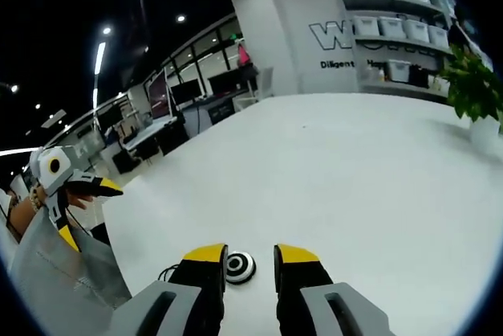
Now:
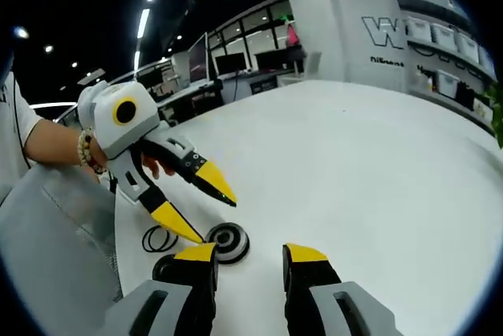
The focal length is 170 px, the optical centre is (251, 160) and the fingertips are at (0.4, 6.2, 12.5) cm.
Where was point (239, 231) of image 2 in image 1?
[246, 257]
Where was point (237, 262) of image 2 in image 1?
[247, 282]
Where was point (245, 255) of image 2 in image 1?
[252, 275]
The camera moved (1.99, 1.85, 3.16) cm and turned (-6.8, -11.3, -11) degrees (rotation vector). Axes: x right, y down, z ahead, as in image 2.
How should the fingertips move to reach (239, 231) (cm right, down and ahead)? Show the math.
In image 1: (246, 257)
Lens distortion: too large to triangulate
Estimated depth ≈ 14.6 cm
Right of the camera ≈ -1.1 cm
Down from the camera ≈ 6.5 cm
From the fingertips = (right, down, depth) − fingertips = (-1.1, 6.5, 14.6) − (0.4, 6.2, 12.5) = (-1.5, 0.3, 2.1) cm
Between the fingers? no
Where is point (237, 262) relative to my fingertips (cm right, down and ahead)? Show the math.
In image 1: (247, 282)
Lens distortion: too large to triangulate
Estimated depth ≈ 13.9 cm
Right of the camera ≈ -1.2 cm
Down from the camera ≈ 9.6 cm
From the fingertips = (right, down, depth) − fingertips = (-1.2, 9.6, 13.9) − (0.4, 6.2, 12.5) = (-1.6, 3.4, 1.4) cm
Between the fingers? no
